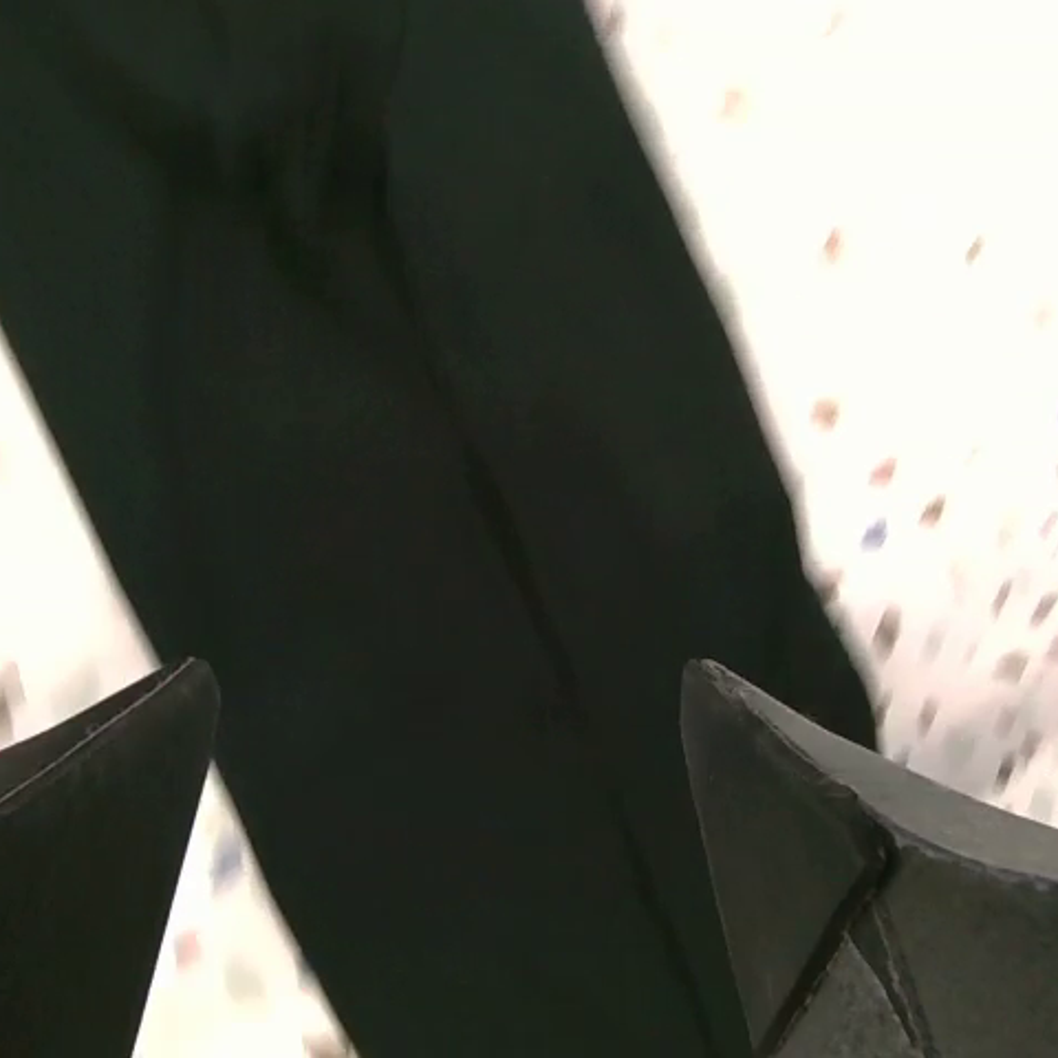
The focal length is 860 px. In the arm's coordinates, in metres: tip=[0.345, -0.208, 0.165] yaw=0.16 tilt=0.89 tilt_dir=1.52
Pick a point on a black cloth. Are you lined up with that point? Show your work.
Black cloth: pixel (349, 296)
Going straight down, the gripper lands at: (349, 618)
Gap right in the image: about -0.001 m
Gap up in the image: about 0.109 m
Image right, in the arm's axes = (cos(yaw), sin(yaw)) = (cos(0.16), sin(0.16)) = (0.987, 0.159)
Image up, in the arm's axes = (-sin(yaw), cos(yaw)) = (-0.159, 0.987)
Move = gap right * image right + gap up * image up = -0.001 * (0.987, 0.159) + 0.109 * (-0.159, 0.987) = (-0.018, 0.107) m
Goal = tip + move = (0.345, -0.208) + (-0.018, 0.107) = (0.327, -0.101) m
Distance to move = sqrt((-0.018)^2 + 0.107^2) = 0.109 m
Lined up (within 0.02 m)? 0.109 >= 0.02, so no
